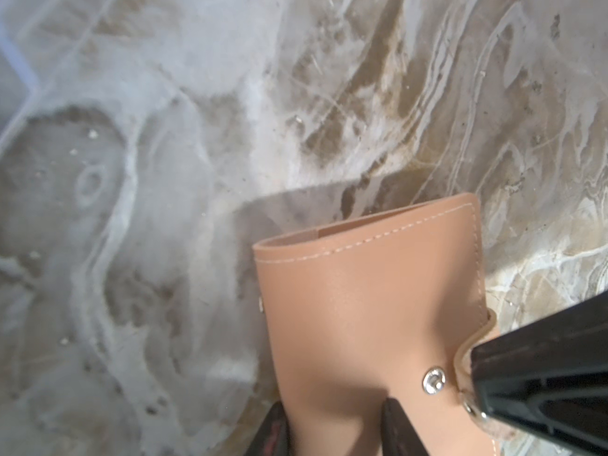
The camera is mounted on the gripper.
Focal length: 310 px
Along the approach direction, how far must the gripper still advance to reach the silver snap stud @ (434, 378)? (in cm)
-> 1.0 centimeters
Is the silver snap stud @ (434, 378) higher or lower than the gripper's aim point in the wrist camera, and by what distance? (in cm)
-> up: 0.6 centimeters
Say whether the arm needs to shift left or right to align with the silver snap stud @ (434, 378).
Options: right | left
-> right
